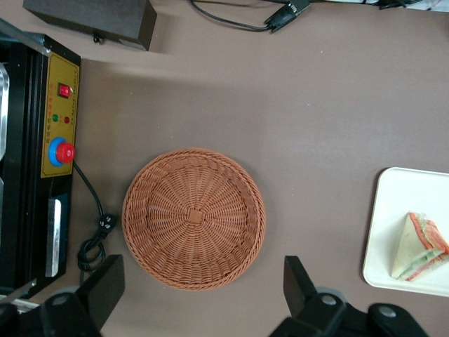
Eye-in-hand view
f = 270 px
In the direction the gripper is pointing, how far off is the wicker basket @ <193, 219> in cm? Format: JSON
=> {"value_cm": 40.9}
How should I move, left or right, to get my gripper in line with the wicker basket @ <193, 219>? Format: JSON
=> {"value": "left"}
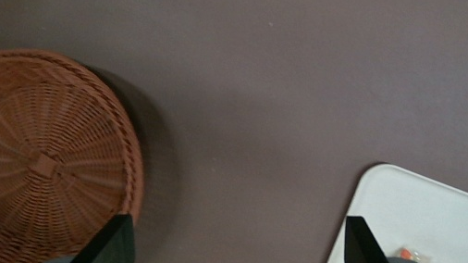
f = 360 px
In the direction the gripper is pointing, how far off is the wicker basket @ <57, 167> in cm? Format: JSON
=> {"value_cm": 28.6}
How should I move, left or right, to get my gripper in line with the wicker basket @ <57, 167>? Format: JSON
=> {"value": "left"}
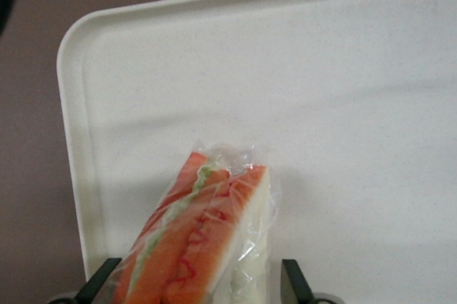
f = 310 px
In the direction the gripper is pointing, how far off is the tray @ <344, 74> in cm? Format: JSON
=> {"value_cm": 4.0}
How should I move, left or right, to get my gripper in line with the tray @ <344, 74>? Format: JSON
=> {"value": "right"}
